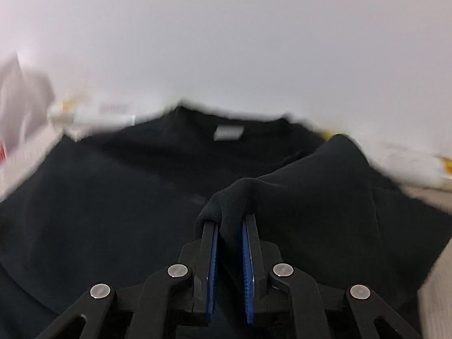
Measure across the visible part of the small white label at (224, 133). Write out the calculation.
Real size ≈ 3.9 cm
Edge pixels: (214, 133), (242, 133)
Size in pixels = 242 - 214 = 28 px
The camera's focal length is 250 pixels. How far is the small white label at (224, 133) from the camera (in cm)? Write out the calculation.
Depth = focal length × real size / size in pixels = 250 × 3.9 / 28 = 34.8 cm
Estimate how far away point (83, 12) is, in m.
0.352
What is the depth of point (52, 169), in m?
0.266
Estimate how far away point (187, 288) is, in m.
0.075
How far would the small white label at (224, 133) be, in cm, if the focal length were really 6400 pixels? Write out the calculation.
Depth = focal length × real size / size in pixels = 6400 × 3.9 / 28 = 891.4 cm
